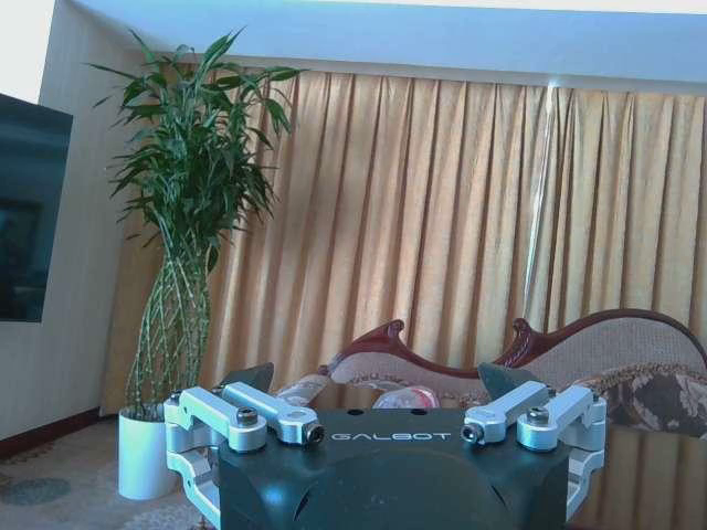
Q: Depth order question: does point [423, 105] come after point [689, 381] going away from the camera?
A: yes
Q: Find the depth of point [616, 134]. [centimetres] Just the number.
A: 251
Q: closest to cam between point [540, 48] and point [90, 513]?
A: point [90, 513]
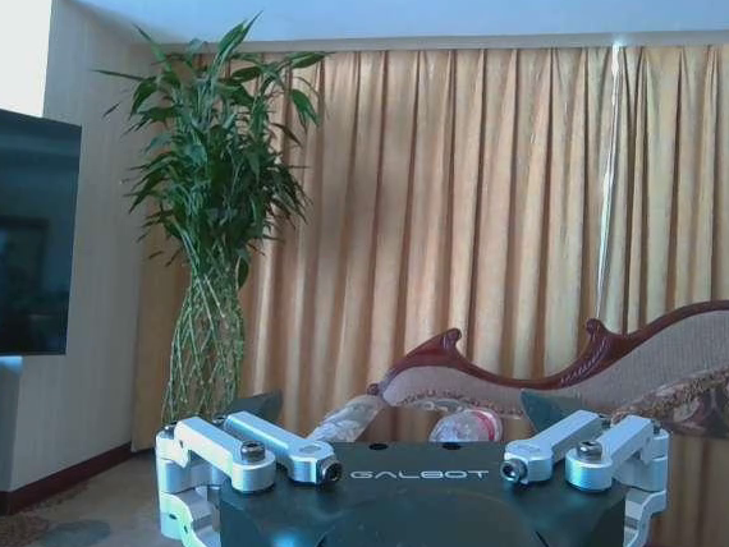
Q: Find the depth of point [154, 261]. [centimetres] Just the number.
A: 288
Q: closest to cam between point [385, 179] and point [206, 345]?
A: point [206, 345]
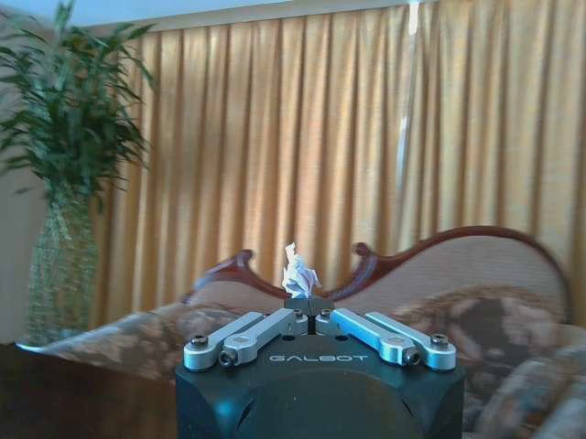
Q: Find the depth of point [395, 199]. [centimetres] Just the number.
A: 206
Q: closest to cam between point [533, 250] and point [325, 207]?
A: point [533, 250]
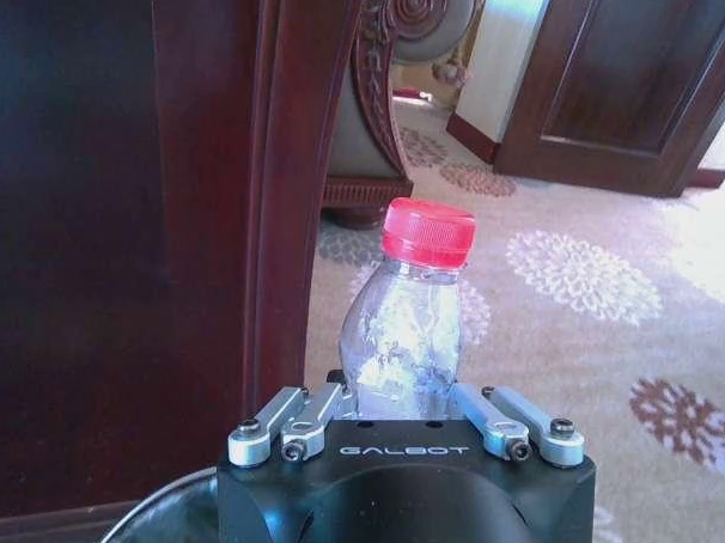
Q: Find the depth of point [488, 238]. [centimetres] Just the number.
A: 135
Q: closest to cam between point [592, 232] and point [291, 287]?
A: point [291, 287]
